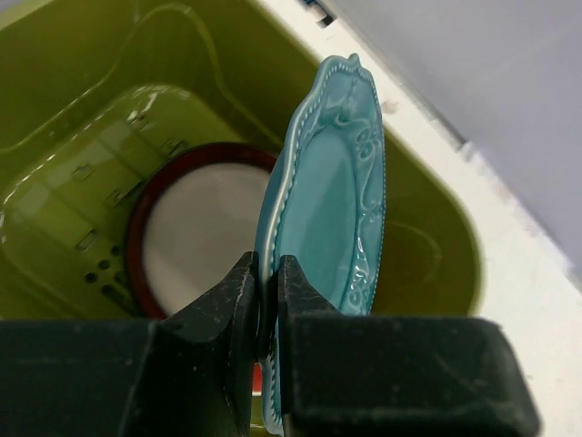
**How much more remote from the camera is the point at <556, 238> than the point at <308, 200>? [cm] Round it.**
47

**How much more remote from the camera is the point at <504, 209> than the point at <346, 226>? [cm] Round it.**
37

**How much more remote from the camera is the point at <434, 130> than the point at <145, 156>? [cm] Round it.**
22

**What is the Euclidean distance between the point at <346, 226> and the point at <259, 106>? [cm] Round it.**
18

